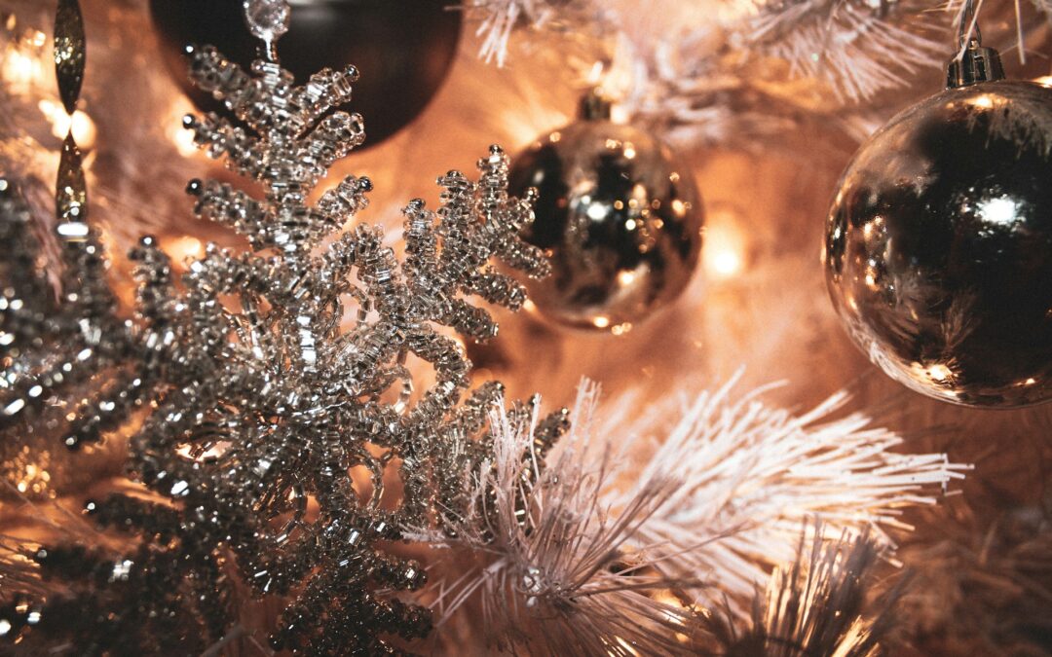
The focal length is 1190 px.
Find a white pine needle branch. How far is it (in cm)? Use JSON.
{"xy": [660, 520], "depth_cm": 32.6}
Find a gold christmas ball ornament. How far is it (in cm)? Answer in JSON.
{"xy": [609, 221], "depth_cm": 34.2}
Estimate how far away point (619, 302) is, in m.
0.353
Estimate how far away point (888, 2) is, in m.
0.325
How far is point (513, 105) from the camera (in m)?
0.409
